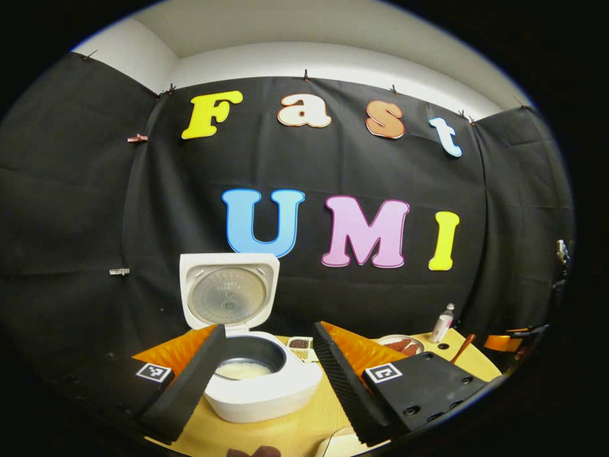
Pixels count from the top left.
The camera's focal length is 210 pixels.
[request] What is the distance between the camera and the point at (401, 166)? Report lengths in cm. Round it.
[reply] 80
[request] What is the depth value of the point at (179, 197)? Report lengths in cm. Round it.
[reply] 77
[request] How far is the point at (142, 334) from me, looking through this camera? Report lengths in cm. Round it.
[reply] 67
[request] Depth-wise, the point at (217, 282) or the point at (427, 172): which comes first?
[reply] point at (217, 282)
[request] Please report the distance between the lens and the point at (109, 135). Report lengths in cm. Round it.
[reply] 49
[request] I want to know how far the point at (438, 247) is from the camera. Report lengths in cm. Round it.
[reply] 79
